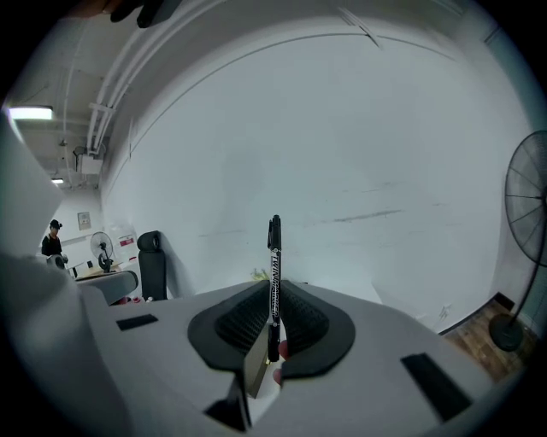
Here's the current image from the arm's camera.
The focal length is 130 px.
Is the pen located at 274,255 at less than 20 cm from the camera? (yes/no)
Yes
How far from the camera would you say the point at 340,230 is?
Relative to the camera, the point at 340,230 sits at a depth of 49.9 cm.
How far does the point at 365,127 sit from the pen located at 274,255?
A string stretched from the pen located at 274,255 to the point at 365,127 would measure 63.7 cm.
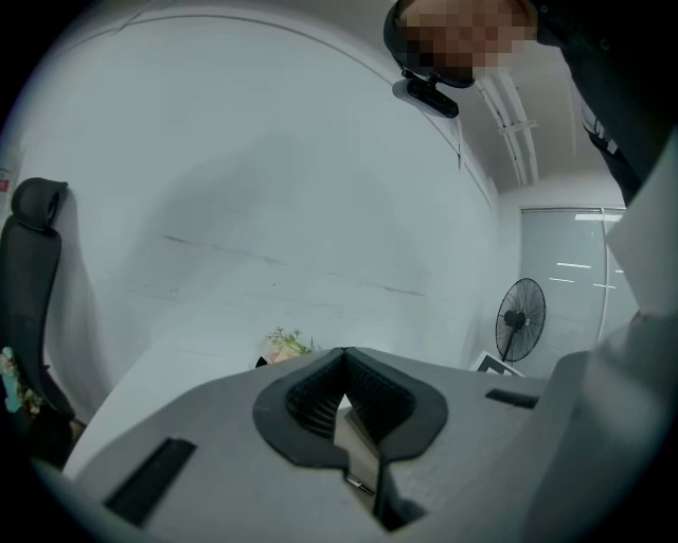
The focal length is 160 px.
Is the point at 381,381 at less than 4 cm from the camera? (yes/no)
No
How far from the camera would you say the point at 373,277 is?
Relative to the camera, the point at 373,277 sits at a depth of 61.6 cm.
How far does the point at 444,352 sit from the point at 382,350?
A string stretched from the point at 382,350 to the point at 444,352 would measure 70.7 cm.
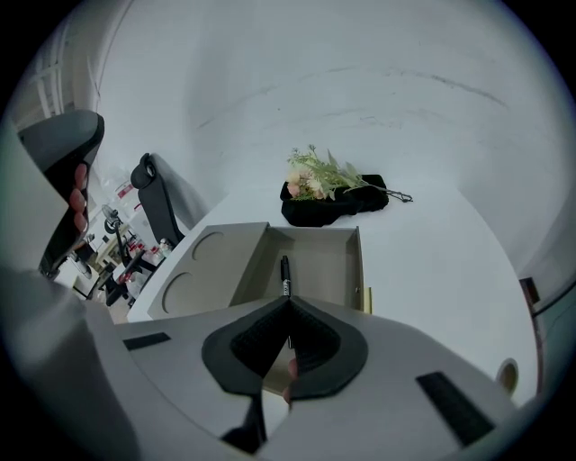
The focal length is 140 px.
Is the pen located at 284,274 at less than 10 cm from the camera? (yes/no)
No
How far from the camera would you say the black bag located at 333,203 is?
Relative to the camera, the black bag located at 333,203 sits at a depth of 28.7 cm.
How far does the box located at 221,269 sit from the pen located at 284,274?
A string stretched from the pen located at 284,274 to the box located at 221,269 would measure 10.6 cm.
